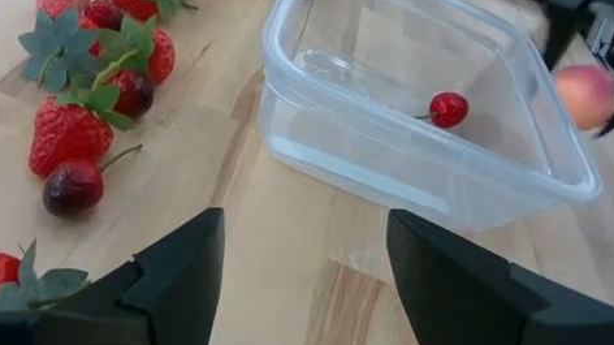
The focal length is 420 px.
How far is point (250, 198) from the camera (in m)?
0.21
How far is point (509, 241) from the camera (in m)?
0.26
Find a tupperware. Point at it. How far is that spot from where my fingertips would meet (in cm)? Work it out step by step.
Where the fingertips would meet: pixel (307, 228), depth: about 11.0 cm
Tupperware: pixel (420, 83), depth: about 34.5 cm
Ahead = object depth - fingertip depth = 34.5 - 11.0 = 23.5 cm
Right of the fingertips: about 11.5 cm
Down from the fingertips: about -7.7 cm
Distance = sqrt(ahead^2 + right^2 + down^2) = sqrt(23.5^2 + 11.5^2 + (-7.7)^2) = 27.3 cm
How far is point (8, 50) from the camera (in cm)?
21.6
